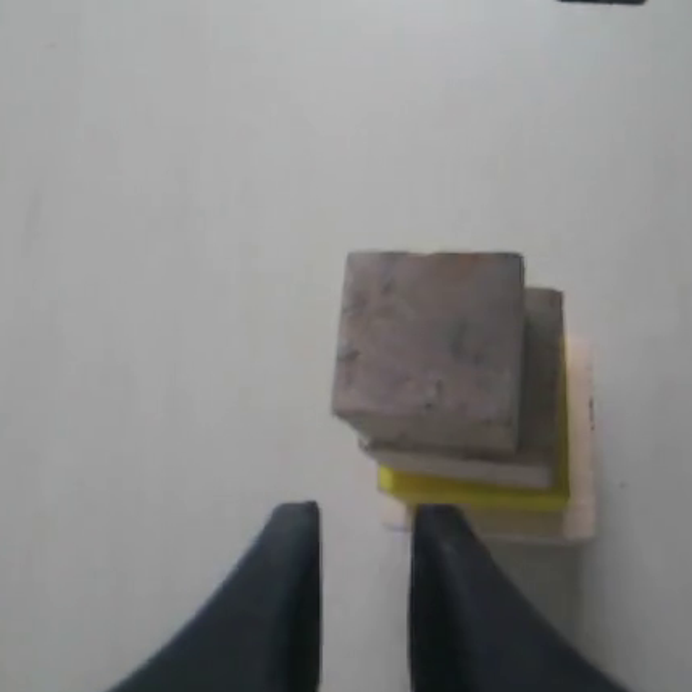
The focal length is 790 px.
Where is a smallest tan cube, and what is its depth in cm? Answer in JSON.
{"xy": [429, 321], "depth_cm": 16.5}
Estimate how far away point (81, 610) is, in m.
0.400
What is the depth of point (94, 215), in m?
0.456
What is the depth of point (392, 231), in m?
0.421
